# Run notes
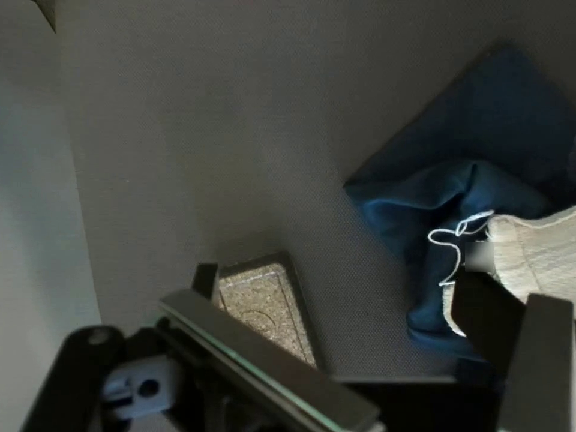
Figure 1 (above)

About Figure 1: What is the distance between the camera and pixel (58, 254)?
36.8 cm.
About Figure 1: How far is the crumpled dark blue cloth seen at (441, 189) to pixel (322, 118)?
8.2 cm.
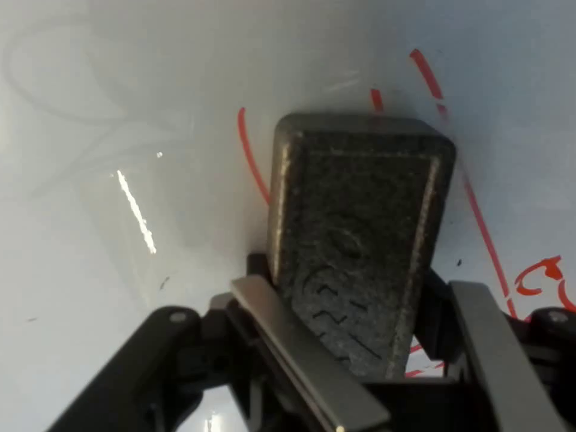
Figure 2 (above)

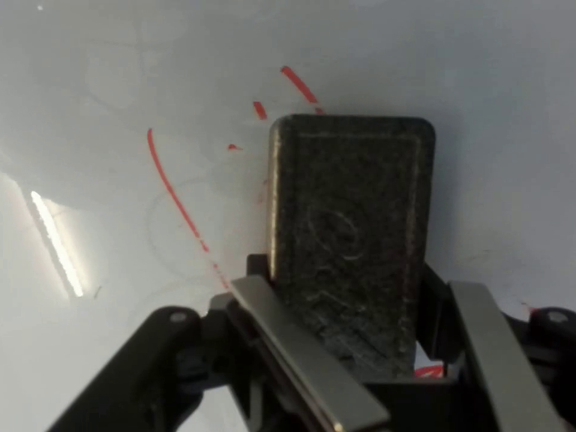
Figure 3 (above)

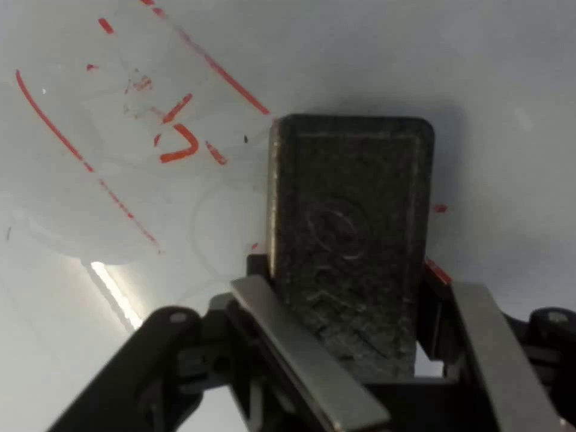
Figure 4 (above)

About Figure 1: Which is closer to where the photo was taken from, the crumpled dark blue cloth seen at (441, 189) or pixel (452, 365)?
The crumpled dark blue cloth seen at (441, 189).
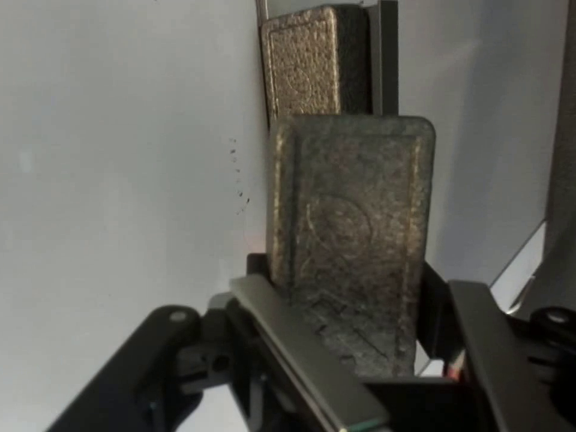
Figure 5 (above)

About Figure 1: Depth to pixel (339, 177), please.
27.7 cm.
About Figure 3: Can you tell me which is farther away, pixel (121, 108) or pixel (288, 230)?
Pixel (121, 108).
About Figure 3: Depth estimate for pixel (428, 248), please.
17.7 cm.
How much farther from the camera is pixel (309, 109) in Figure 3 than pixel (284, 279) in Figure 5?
3.4 cm.
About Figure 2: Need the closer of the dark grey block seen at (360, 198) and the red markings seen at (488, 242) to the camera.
The dark grey block.
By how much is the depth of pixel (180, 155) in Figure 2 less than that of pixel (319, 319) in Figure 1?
14.8 cm.
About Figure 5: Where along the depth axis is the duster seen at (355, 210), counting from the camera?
13.7 cm.
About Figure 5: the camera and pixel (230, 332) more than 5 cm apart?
Yes.
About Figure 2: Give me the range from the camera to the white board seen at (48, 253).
15.0 cm.
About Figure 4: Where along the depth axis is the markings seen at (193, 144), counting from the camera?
17.8 cm.
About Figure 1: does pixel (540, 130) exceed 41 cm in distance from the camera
No.
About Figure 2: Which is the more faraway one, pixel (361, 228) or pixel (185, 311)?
Pixel (361, 228).
